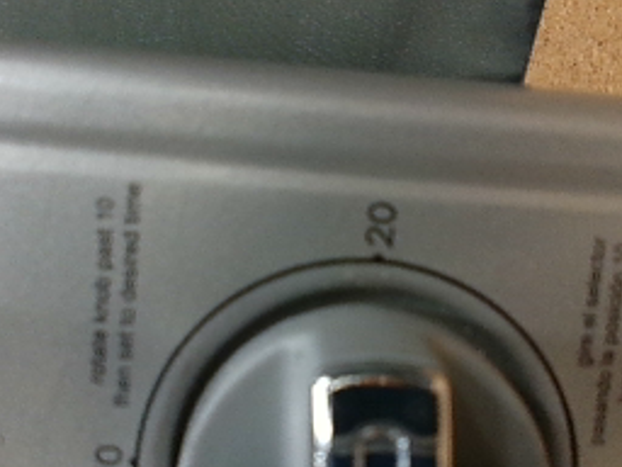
[INFO] lens-to-spot at (423,40) distance: 13.2in
[INFO] distance from the spot at (161,271) to the spot at (423,40): 11.3in
[INFO] the spot at (326,414) / the spot at (460,142) distance: 1.1in
[INFO] distance from the spot at (1,368) to the spot at (326,171): 1.4in
[INFO] estimated depth of the spot at (161,271): 2.8in
